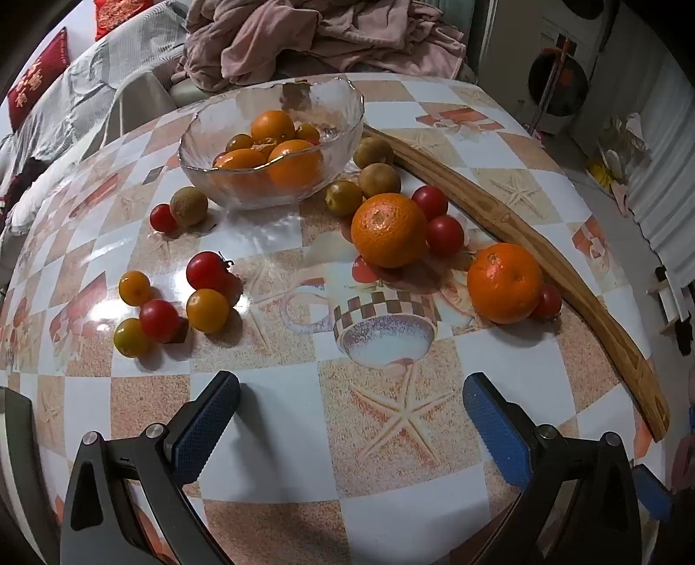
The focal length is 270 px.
Where along the depth axis is the point at (253, 121), counting from the camera in centimeters?
=> 17.1 cm
Let me check the distance from the point at (424, 456) to the point at (527, 400). I need it in centimeters.
=> 5.9 cm
Who's closer to the camera, the point at (527, 400) or the point at (497, 167)?
=> the point at (527, 400)
How much distance lies between the point at (290, 279) and the point at (497, 167), point to point in centimeters?
=> 18.9 cm
